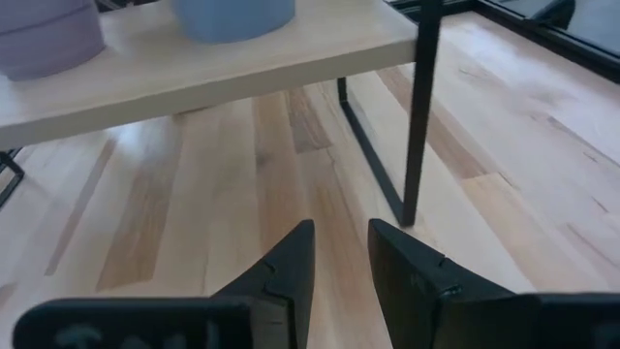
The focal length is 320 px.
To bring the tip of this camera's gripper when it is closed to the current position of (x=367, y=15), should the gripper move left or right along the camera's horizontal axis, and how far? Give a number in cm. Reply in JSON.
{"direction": "right", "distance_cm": 2.2}

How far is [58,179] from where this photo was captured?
35.9cm

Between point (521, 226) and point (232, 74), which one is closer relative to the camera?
point (232, 74)

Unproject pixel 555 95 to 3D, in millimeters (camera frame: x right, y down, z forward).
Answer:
(269, -90, 341)

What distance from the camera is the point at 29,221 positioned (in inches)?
12.37

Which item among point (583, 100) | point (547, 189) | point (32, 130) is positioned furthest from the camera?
point (583, 100)

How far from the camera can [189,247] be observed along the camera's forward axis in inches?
10.32

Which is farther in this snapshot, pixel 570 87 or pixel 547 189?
pixel 570 87

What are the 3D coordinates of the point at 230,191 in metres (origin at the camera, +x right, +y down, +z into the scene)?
(-0.078, 0.014, 0.305)

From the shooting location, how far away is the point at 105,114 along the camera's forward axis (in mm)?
151

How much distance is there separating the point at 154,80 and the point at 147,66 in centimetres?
2.2

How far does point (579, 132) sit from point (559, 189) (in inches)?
3.45

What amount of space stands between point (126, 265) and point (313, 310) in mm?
163

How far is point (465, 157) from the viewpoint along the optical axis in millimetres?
293

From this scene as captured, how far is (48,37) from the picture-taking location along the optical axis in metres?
0.171

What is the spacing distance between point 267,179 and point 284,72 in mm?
168

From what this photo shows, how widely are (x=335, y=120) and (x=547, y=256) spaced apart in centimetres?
23.6

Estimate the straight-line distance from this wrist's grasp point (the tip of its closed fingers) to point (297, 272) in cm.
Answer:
4.3

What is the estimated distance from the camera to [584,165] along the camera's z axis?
0.266 meters

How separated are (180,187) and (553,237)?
1.058 feet

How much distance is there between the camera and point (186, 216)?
0.288 metres

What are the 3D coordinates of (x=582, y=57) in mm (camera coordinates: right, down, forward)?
(329, -144, 376)

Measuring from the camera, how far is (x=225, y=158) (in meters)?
0.343

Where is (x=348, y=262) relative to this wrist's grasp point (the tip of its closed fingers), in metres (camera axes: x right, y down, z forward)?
(0.017, 0.044, 0.123)

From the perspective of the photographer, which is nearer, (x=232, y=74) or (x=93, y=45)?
(x=232, y=74)

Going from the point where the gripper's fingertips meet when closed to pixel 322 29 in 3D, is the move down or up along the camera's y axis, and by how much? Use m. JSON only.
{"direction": "up", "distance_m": 0.101}

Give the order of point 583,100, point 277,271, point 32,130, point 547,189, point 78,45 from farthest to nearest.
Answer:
point 583,100 > point 547,189 > point 78,45 > point 32,130 > point 277,271
